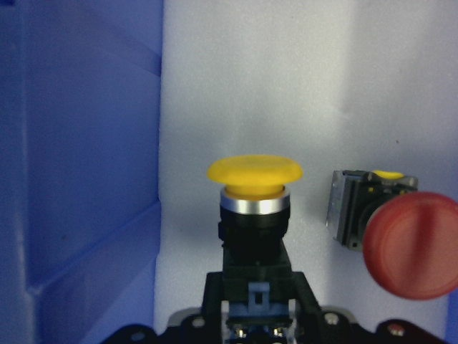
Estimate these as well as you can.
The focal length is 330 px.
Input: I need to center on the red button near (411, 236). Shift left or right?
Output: Right, I think.
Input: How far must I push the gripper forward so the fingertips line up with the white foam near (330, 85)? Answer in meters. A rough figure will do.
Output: It's 0.04 meters.
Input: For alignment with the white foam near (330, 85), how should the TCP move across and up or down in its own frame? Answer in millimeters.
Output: It's 43 millimeters to the right and 102 millimeters up in the gripper's frame.
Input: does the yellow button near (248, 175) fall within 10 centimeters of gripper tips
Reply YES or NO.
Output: YES
